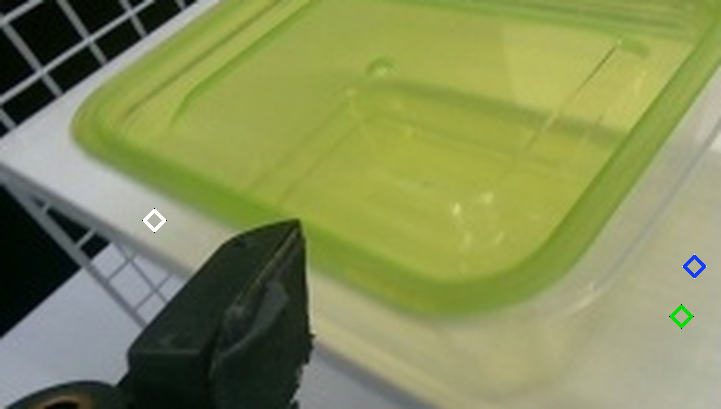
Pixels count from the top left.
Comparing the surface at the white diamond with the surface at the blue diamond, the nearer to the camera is the surface at the blue diamond.
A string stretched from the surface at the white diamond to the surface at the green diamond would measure 0.169 m.
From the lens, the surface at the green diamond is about 0.142 m away.
